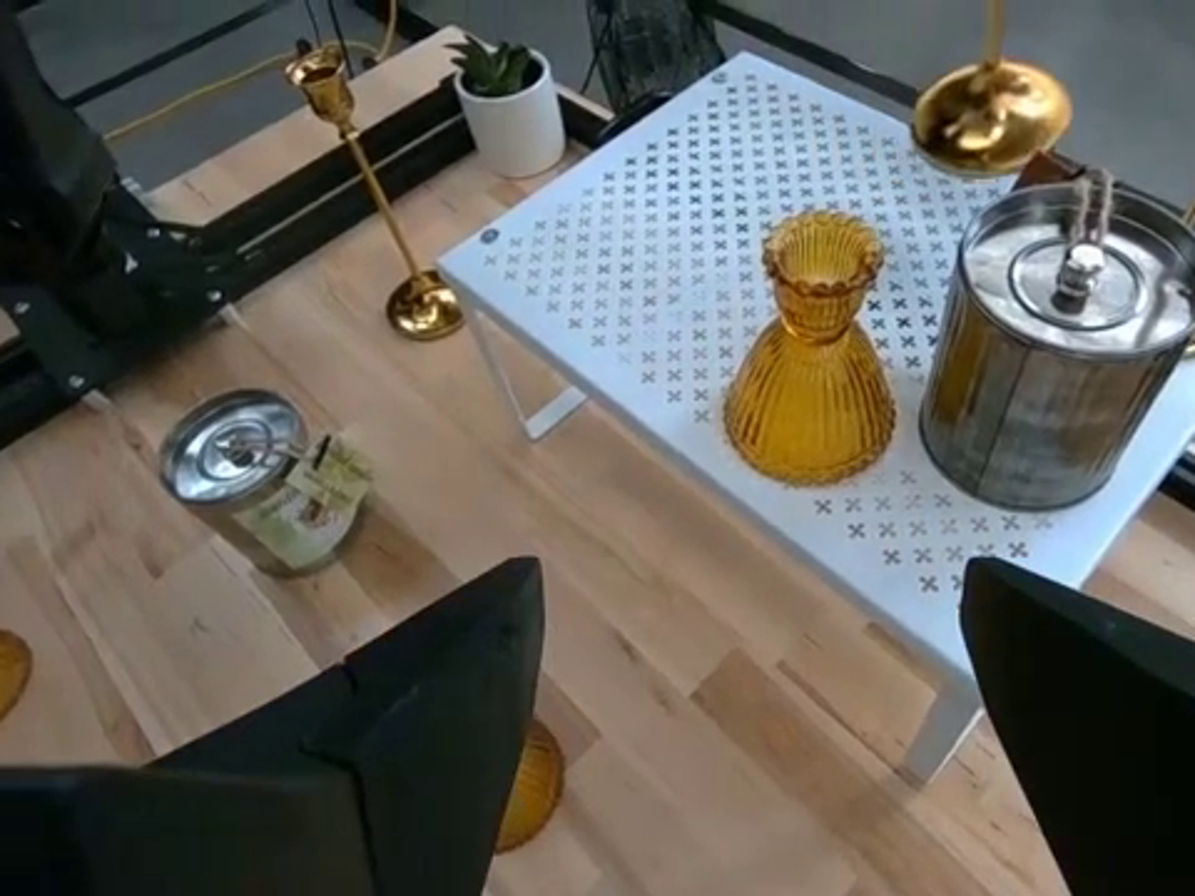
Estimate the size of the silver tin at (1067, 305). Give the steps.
Physical size ≈ 11.4 cm
Opposite edges: (973, 494), (1125, 192)
Apparent size = √((1125 - 973)² + (494 - 192)²) = 338 px
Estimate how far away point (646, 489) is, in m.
0.502
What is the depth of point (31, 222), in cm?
48.7
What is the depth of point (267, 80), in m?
2.580
